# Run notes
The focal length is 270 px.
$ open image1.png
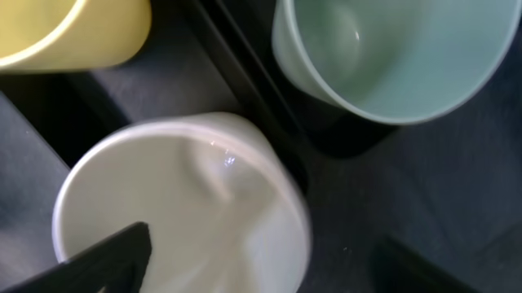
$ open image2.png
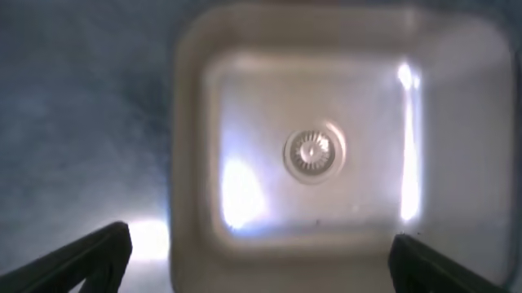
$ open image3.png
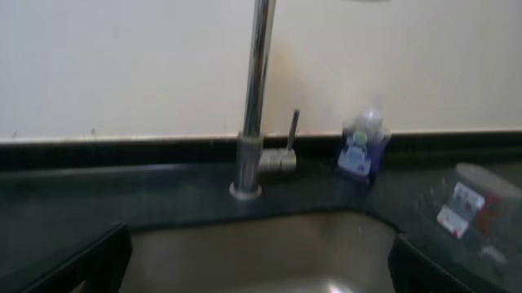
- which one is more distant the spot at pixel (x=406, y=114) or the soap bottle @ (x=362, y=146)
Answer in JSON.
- {"value": "spot at pixel (x=406, y=114)"}
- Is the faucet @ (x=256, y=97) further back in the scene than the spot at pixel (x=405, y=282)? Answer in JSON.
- {"value": true}
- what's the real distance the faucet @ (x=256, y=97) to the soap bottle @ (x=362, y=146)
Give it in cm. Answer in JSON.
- {"value_cm": 22.0}
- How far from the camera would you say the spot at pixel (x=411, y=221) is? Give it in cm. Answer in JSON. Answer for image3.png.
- {"value_cm": 39.3}
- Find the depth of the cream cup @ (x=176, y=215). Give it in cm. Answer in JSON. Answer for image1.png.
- {"value_cm": 14.5}
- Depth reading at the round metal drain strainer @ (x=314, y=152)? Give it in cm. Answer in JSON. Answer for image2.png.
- {"value_cm": 31.2}
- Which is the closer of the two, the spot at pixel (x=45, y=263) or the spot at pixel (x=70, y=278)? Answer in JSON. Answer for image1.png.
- {"value": "spot at pixel (x=70, y=278)"}
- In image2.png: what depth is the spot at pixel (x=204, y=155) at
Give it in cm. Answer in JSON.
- {"value_cm": 30.0}
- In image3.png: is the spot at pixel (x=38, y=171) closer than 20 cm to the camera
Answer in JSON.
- {"value": false}
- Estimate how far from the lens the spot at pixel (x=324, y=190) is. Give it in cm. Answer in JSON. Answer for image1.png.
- {"value_cm": 17.2}
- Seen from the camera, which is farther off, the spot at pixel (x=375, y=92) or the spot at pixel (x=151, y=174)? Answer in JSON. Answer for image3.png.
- {"value": "spot at pixel (x=375, y=92)"}
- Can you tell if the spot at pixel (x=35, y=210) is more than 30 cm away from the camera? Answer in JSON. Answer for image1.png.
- {"value": false}
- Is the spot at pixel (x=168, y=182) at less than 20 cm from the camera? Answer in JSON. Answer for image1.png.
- {"value": true}
